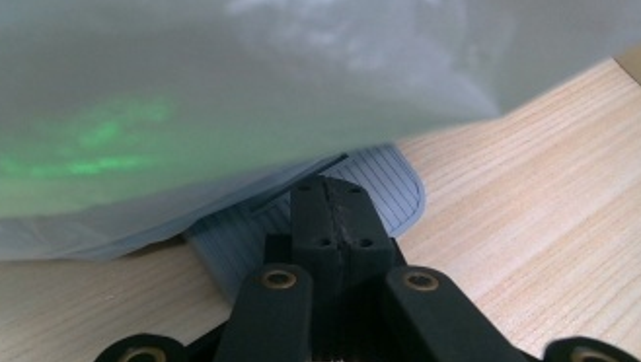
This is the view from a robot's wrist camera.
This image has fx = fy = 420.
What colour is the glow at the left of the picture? The glow is green.
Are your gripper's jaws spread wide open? No, the jaws are closed together.
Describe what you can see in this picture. Your black gripper points towards a blue-grey ribbed object on a light wood-grain surface, with a whitish, bag-like sheet lit by a green glow covering the top of the view.
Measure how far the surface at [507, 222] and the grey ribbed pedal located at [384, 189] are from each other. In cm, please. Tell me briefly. Just about 5.7 centimeters.
